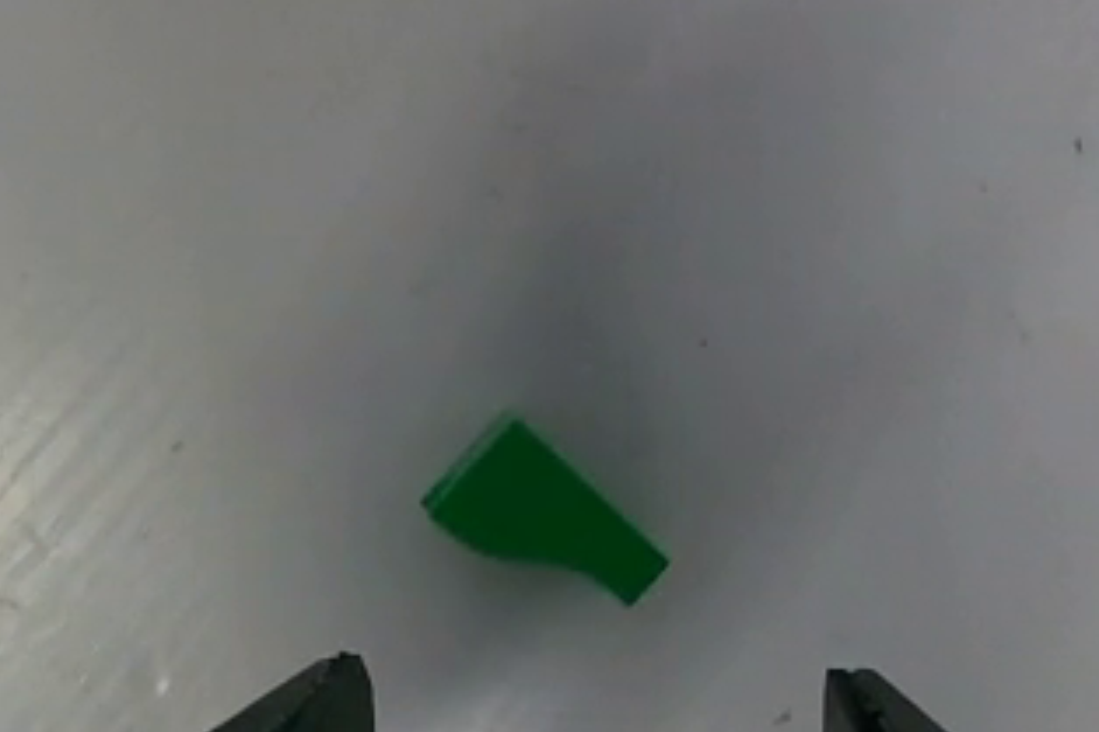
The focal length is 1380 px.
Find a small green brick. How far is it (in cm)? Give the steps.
Position in the image: (544, 509)
Endpoints: (463, 456), (626, 605)
Span in pixels = √((626 − 463)² + (605 − 456)²) = 221 px
Actual span ≈ 3.2 cm
Distance = focal length × actual span / span in pixels = 1380 × 3.2 / 221 = 20.0 cm
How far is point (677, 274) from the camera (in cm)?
21.2
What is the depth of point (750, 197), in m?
0.213
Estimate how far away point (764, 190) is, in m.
0.214
